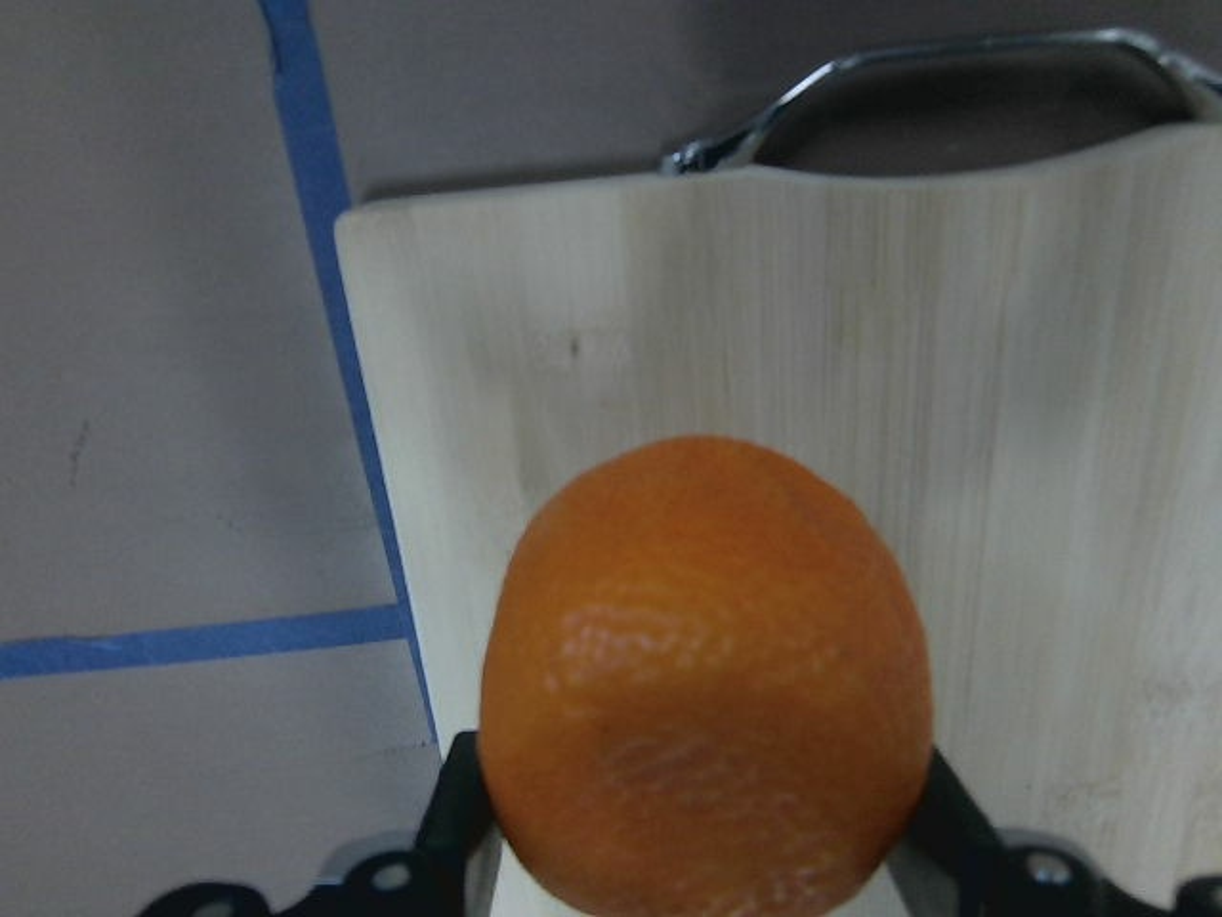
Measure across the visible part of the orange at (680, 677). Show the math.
Real size ≈ 6.3 cm
Endpoints: (484, 677), (928, 677)
Size in the image = 928 - 484 = 444 px
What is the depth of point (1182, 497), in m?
0.201
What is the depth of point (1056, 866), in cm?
10.8
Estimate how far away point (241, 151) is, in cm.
19.5
